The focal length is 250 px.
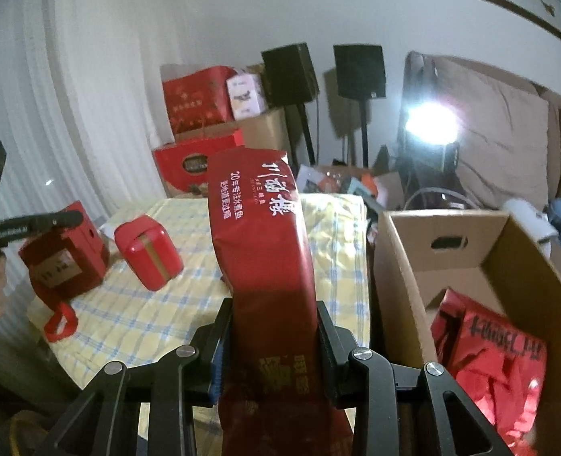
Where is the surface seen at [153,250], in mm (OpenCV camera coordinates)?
(-153, 26, 268)

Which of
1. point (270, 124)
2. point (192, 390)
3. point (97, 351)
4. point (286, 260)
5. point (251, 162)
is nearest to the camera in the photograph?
point (192, 390)

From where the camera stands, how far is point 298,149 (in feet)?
3.780

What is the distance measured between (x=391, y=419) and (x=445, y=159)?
0.582m

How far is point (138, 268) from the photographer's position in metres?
0.262

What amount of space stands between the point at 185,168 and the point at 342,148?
73.3cm

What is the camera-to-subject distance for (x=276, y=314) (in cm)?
10.0

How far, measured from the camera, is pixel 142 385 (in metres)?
0.059

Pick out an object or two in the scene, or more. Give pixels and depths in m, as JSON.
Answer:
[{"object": "red tin", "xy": [147, 252], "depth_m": 0.263}, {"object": "tall red bag", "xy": [264, 232], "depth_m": 0.128}, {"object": "cardboard box", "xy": [400, 272], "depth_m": 0.222}]

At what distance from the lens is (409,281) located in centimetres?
20.7

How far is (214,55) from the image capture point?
988mm

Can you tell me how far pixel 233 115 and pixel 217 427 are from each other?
0.882 meters

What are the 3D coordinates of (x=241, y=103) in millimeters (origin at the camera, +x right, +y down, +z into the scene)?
(-135, -439, 783)

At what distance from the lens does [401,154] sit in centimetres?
85.1

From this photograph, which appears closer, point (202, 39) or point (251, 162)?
point (251, 162)

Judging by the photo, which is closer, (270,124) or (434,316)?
(434,316)

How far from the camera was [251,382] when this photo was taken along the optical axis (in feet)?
0.286
